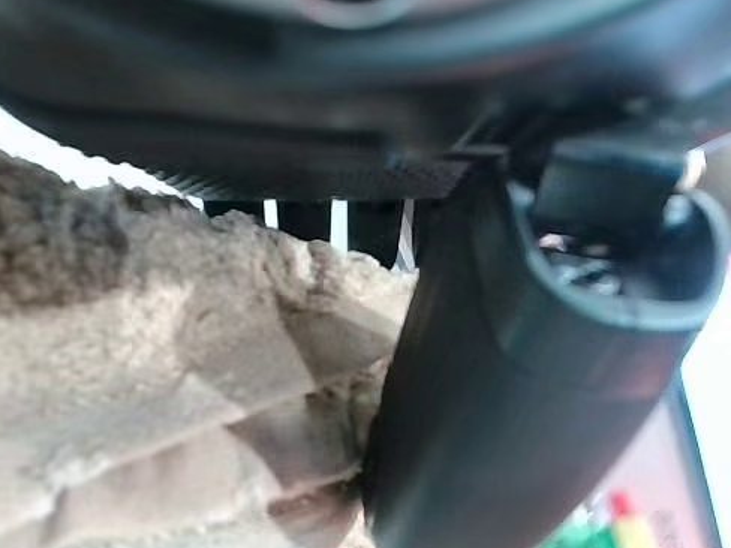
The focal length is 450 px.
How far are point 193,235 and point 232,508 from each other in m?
0.05

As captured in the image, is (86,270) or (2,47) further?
(86,270)

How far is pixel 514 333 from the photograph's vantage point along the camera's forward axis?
0.05 m

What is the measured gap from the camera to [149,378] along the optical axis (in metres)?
0.08

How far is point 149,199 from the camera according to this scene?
82mm

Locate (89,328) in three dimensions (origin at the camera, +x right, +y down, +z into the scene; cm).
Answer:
(-4.8, 1.0, 7.6)

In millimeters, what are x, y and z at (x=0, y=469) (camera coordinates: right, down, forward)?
(-58, 31, 67)

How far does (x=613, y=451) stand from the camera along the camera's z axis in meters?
0.06

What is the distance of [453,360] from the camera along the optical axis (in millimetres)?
61

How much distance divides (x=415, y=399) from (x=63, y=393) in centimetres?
6.0

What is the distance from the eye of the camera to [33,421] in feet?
0.23

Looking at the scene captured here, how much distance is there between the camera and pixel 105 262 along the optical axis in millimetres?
76

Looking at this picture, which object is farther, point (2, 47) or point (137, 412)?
point (137, 412)

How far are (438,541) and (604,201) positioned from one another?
0.06 meters

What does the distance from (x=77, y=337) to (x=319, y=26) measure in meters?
0.06

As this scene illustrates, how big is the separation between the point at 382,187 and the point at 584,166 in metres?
0.03

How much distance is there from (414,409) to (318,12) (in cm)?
5.3

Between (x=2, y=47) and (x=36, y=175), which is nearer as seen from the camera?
(x=2, y=47)

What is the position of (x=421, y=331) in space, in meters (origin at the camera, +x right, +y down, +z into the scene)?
(0.008, 0.009, 0.067)

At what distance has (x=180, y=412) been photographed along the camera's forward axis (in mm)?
76

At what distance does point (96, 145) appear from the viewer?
65mm
